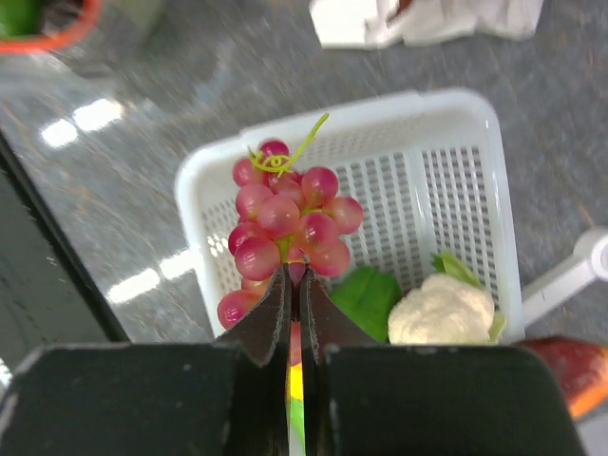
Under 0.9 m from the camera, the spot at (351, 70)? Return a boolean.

True

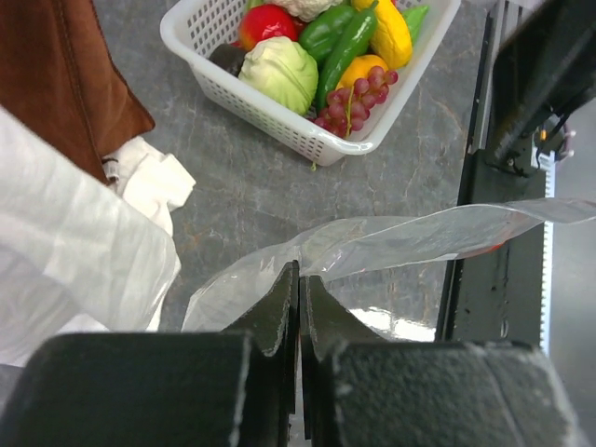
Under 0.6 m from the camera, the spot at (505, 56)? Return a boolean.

True

